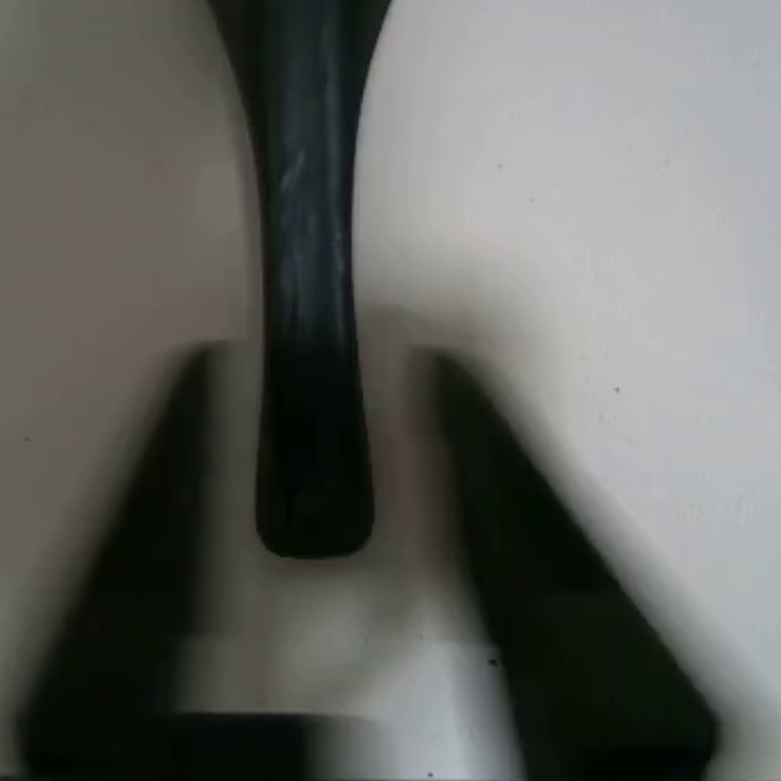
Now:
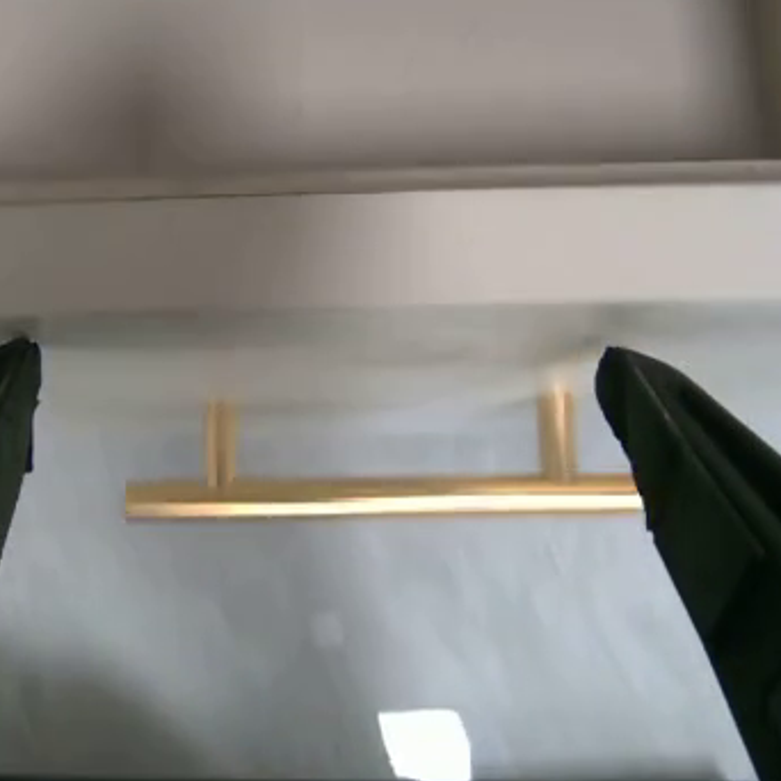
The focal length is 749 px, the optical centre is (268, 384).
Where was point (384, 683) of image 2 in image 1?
out of view
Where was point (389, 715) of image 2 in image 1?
out of view
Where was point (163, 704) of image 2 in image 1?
out of view
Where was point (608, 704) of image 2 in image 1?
out of view
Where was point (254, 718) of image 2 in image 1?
out of view
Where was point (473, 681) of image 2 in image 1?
out of view
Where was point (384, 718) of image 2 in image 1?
out of view
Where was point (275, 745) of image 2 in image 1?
out of view
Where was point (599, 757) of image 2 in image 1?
out of view
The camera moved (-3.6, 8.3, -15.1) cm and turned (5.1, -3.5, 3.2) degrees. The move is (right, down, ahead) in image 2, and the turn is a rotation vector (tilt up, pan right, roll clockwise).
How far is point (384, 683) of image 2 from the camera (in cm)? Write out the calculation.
Same point in image 1: out of view, so can't triangulate
Estimated depth ≈ 65.9 cm
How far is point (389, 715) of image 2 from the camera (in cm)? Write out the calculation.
Same point in image 1: out of view, so can't triangulate
Estimated depth ≈ 65.5 cm
